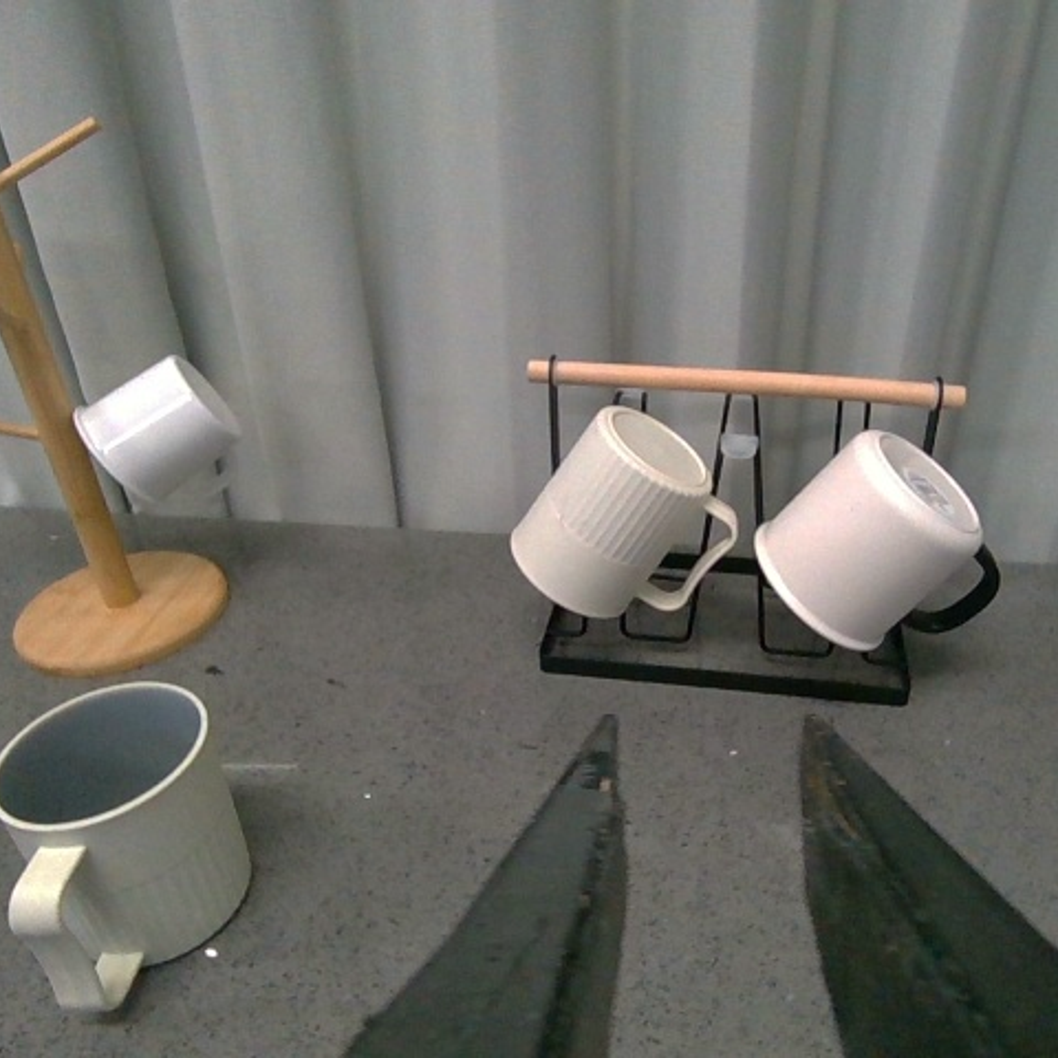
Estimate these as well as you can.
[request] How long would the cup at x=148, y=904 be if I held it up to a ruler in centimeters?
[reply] about 11.7 centimetres
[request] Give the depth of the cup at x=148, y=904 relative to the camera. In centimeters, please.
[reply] about 35.3 centimetres
